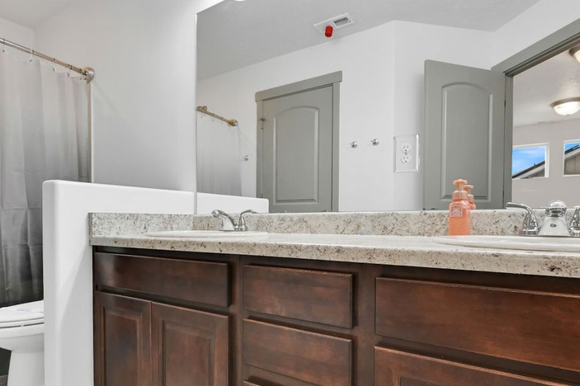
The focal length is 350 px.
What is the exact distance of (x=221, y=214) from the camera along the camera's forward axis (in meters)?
1.65

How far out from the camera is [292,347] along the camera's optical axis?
905 mm

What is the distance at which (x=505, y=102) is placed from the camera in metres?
1.24

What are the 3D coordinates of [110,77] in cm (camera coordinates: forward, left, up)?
(235, 118, 75)

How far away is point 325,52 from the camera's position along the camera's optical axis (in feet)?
5.13

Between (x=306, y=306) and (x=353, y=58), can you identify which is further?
(x=353, y=58)

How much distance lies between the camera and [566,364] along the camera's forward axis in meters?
0.61

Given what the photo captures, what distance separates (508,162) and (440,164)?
21 cm

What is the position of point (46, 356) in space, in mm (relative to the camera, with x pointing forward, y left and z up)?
(1361, 982, -662)

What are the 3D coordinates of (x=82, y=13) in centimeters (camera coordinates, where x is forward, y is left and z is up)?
(253, 145, 124)

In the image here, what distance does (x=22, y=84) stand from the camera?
2.15 meters

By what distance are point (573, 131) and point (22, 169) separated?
264 centimetres

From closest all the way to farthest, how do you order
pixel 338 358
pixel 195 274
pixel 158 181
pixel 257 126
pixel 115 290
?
1. pixel 338 358
2. pixel 195 274
3. pixel 115 290
4. pixel 257 126
5. pixel 158 181

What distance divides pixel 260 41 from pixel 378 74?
0.64 meters

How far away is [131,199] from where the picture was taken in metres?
1.66

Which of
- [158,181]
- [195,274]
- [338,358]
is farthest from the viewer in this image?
[158,181]

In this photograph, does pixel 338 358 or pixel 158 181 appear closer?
pixel 338 358

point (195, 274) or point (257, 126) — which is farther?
point (257, 126)

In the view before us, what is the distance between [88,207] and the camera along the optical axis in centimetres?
150

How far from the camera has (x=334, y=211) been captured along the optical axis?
1485mm

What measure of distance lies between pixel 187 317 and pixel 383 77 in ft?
3.77

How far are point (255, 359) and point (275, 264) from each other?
0.28 m

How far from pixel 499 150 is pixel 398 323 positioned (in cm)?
78
